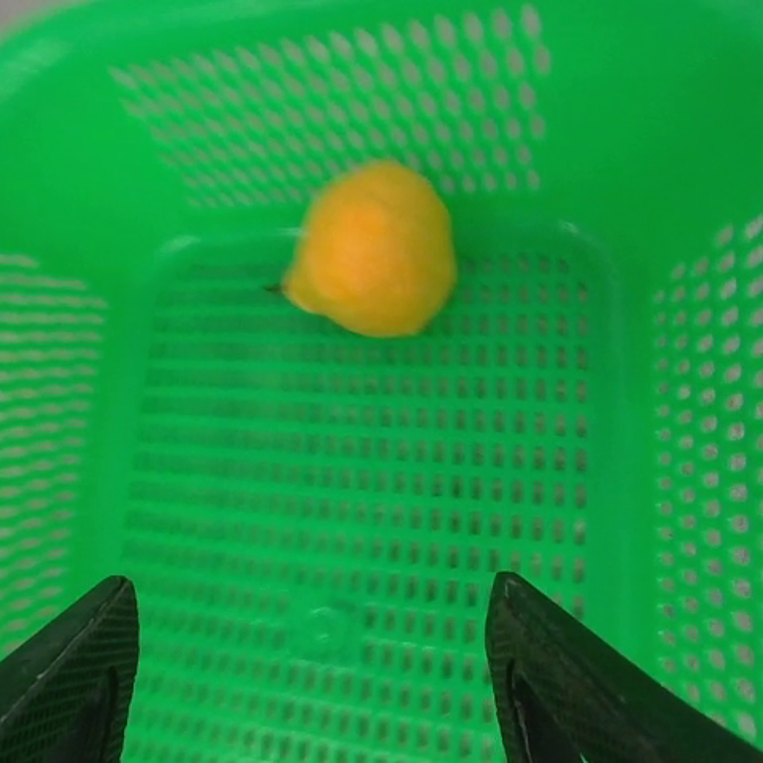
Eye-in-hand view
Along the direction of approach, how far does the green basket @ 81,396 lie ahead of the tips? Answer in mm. Roughly 149 mm
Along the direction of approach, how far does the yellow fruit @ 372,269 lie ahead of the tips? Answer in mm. Roughly 115 mm
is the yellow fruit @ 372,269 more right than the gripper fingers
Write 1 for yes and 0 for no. 1
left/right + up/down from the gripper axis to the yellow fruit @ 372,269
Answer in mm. Right 19 mm, up 21 mm
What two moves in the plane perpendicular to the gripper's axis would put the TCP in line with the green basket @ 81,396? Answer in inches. Left 3.6 in, down 1.6 in
